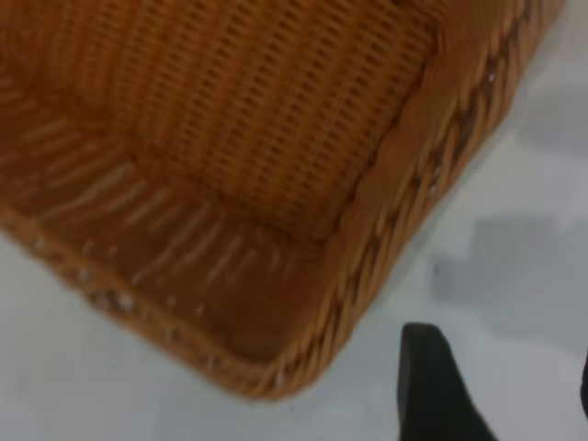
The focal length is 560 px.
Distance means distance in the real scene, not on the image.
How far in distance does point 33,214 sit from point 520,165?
0.707 ft

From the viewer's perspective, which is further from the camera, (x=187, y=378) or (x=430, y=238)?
(x=187, y=378)

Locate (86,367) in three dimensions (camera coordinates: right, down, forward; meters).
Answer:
(-0.126, 0.088, 0.351)

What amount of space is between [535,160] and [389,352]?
0.376 feet

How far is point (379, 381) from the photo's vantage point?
0.934 ft

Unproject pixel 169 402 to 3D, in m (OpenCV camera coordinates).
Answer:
(-0.070, 0.105, 0.331)

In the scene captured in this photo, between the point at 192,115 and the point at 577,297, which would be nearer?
the point at 577,297

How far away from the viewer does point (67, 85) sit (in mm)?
314

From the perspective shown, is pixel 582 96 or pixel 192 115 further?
pixel 192 115

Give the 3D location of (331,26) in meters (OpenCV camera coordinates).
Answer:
(0.020, -0.096, 0.270)

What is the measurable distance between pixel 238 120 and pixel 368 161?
0.232 feet

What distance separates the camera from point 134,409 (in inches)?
13.41

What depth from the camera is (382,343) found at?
283 mm

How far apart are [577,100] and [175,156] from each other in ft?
0.639

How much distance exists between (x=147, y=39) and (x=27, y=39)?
2.93 inches

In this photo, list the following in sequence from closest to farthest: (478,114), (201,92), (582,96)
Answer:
(478,114) < (582,96) < (201,92)

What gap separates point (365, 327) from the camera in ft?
0.936

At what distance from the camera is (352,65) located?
0.268m

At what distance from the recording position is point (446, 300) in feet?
0.886

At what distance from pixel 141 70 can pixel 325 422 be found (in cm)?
21.2

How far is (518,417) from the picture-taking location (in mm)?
262

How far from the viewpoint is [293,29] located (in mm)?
275

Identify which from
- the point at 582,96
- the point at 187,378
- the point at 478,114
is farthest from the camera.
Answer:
the point at 187,378
